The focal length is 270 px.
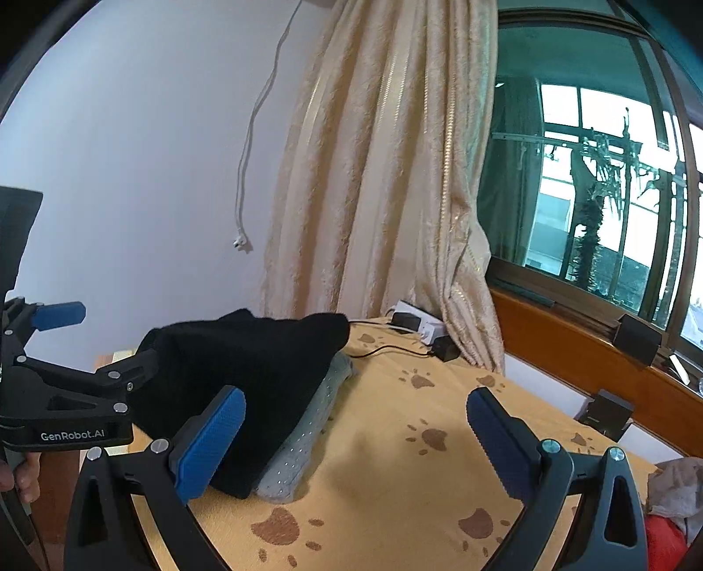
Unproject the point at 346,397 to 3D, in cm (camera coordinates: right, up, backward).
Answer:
(-1.3, -13.5, -39.5)

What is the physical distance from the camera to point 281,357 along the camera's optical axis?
0.263m

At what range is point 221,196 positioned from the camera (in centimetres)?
85.3

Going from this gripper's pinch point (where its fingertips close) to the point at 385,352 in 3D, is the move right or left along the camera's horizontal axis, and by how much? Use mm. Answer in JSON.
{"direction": "right", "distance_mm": 63}

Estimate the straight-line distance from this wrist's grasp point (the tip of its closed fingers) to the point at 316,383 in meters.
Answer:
0.174

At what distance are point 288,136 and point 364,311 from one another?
0.747m

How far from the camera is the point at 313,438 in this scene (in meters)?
0.283

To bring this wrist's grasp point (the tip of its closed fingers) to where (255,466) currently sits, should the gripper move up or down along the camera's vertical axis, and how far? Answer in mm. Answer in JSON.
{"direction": "down", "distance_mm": 112}

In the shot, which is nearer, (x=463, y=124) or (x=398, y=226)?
(x=463, y=124)

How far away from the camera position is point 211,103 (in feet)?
2.196

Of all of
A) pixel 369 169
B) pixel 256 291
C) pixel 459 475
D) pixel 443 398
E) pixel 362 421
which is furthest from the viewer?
pixel 256 291

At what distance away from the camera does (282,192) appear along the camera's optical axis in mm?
939

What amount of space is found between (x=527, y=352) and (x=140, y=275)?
3.939 ft

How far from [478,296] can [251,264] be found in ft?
2.780

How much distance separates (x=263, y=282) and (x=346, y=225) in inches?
18.67

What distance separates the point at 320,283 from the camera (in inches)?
35.07

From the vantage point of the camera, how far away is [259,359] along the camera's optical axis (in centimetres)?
24.5

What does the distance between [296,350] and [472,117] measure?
23.71 inches

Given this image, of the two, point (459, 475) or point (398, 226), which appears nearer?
point (459, 475)

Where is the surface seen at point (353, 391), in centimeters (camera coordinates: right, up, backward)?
(-0.4, -13.1, -41.2)

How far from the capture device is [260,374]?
0.241 m

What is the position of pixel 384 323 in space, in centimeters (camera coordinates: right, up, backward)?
(7.3, -4.0, -68.6)

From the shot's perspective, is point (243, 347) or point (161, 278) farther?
point (161, 278)

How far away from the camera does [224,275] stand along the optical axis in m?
0.971

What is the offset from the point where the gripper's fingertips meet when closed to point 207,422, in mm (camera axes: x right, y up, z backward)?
(-51, -2, 53)

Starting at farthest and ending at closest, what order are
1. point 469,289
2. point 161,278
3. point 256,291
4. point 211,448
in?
point 256,291 → point 161,278 → point 469,289 → point 211,448

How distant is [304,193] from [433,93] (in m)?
0.523
